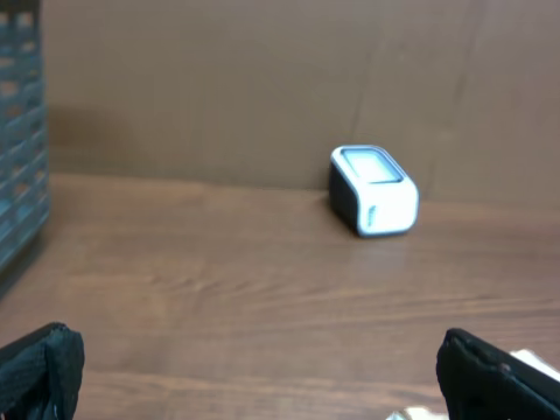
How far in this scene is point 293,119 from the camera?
23.30 inches

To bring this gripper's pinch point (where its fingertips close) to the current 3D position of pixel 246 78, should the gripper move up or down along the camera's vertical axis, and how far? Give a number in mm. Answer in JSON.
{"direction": "up", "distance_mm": 228}

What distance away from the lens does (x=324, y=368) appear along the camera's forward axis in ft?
1.030

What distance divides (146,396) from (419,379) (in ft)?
0.710

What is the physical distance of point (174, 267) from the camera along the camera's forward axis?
1.346 feet

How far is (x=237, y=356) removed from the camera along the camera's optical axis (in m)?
0.313

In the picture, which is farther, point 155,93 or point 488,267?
point 155,93

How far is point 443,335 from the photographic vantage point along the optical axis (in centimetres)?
36.5

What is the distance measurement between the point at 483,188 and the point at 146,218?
1.812 feet

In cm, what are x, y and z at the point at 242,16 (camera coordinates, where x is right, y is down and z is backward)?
(-5.3, -26.7, -52.1)

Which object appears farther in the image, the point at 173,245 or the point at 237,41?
the point at 237,41

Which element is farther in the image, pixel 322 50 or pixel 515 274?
pixel 322 50

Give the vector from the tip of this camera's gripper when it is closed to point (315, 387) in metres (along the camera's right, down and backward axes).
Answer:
(0.034, 0.104, -0.201)

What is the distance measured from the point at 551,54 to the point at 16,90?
0.681m

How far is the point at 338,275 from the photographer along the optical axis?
1.416 ft

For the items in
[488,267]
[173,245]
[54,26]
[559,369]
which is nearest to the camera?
[559,369]

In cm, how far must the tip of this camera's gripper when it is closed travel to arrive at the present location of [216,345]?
24.5

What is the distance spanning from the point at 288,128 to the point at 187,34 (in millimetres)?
201

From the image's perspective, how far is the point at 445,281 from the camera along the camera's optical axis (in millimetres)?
443

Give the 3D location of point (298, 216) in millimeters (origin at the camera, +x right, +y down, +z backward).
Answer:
(25, 9, -550)

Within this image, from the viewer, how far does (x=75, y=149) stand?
0.595 metres

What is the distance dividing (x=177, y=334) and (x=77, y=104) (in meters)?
0.424

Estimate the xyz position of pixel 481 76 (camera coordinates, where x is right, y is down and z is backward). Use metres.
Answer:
(0.297, -0.198, -0.577)

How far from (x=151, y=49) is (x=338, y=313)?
44.2cm

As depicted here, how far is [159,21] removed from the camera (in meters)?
0.518

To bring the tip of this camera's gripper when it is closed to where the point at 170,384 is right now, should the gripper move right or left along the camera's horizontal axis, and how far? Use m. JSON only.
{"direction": "left", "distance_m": 0.076}

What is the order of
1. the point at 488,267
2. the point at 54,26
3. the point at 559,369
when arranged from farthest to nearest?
the point at 54,26 → the point at 488,267 → the point at 559,369
